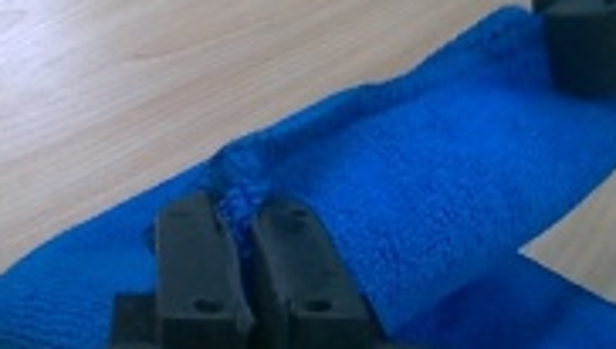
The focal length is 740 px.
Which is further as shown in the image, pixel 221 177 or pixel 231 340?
pixel 221 177

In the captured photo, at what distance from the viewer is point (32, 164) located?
0.742 feet

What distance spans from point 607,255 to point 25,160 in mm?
191

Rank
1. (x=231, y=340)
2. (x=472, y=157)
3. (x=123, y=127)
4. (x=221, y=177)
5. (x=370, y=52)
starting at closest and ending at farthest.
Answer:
(x=231, y=340)
(x=221, y=177)
(x=472, y=157)
(x=123, y=127)
(x=370, y=52)

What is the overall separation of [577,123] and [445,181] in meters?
0.047

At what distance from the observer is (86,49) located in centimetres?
27.5

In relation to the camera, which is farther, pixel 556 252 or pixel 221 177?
pixel 556 252

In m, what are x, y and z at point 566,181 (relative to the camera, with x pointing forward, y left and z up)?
(0.151, -0.048, -0.002)

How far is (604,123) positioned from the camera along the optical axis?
0.563 ft

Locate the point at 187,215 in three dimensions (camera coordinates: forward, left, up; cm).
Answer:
(10.2, 1.7, -0.6)

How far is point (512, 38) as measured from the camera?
179 millimetres

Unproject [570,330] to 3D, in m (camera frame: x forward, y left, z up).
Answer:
(0.214, -0.069, -0.043)

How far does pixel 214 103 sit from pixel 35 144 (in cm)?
6.8

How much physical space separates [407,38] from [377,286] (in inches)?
9.00

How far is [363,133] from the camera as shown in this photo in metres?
0.140

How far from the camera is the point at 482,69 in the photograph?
0.175 meters

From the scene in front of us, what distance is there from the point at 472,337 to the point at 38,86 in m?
0.165

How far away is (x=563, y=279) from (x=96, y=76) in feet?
0.556

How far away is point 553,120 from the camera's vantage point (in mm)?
166

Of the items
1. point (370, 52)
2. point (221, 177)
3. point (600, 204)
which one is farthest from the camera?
point (370, 52)

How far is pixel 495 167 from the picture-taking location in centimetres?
14.5

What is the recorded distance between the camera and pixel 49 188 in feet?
0.725

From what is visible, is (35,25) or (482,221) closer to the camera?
(482,221)
